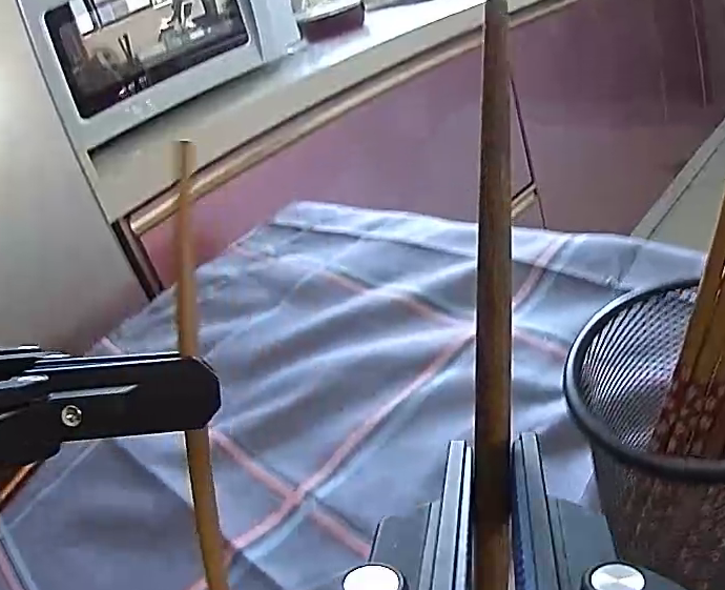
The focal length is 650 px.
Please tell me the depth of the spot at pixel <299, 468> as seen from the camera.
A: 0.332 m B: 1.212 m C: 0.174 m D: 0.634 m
A
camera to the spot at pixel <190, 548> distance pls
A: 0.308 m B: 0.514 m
A
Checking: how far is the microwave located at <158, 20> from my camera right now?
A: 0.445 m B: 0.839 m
B
